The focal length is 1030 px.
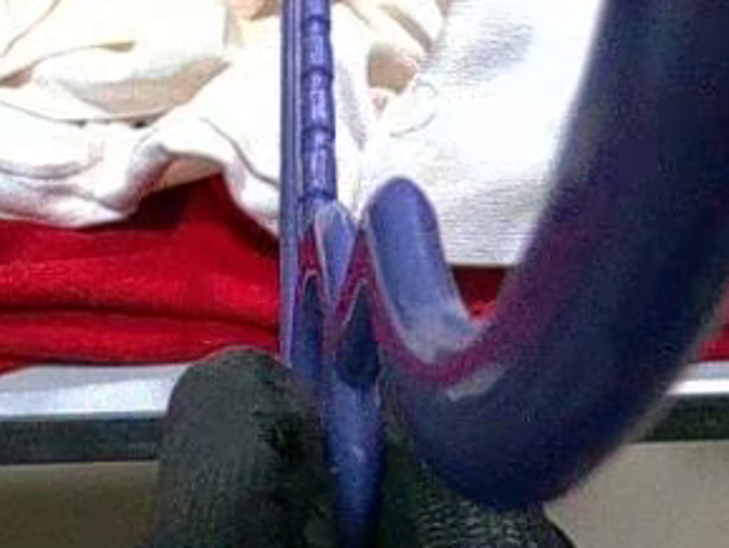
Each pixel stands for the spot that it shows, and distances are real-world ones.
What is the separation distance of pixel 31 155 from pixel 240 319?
63 millimetres

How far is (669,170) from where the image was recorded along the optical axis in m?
0.047

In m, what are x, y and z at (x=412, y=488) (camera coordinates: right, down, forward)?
(0.003, 0.014, 0.067)

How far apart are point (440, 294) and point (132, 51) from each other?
19.6 centimetres

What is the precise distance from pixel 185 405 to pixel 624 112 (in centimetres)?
4.2

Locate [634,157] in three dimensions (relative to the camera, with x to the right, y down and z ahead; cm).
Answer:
(1.2, -0.5, 4.8)

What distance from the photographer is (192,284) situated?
226 millimetres

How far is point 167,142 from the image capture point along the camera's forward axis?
23.3 cm

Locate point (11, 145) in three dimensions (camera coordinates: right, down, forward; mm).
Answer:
(-82, -30, 232)

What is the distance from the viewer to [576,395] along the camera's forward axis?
5.5 centimetres

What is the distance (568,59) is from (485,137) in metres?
0.023

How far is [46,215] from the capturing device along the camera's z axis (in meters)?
0.239

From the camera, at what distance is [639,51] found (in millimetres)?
47

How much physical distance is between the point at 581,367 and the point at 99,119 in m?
0.206

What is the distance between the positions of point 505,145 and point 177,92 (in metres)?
0.082

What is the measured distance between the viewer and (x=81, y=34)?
0.251 meters

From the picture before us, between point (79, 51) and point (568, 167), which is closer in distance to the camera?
point (568, 167)

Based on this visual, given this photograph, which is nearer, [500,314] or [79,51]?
[500,314]

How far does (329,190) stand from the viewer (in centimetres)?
12.9

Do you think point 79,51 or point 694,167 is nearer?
point 694,167

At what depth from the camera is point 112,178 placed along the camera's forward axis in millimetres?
240
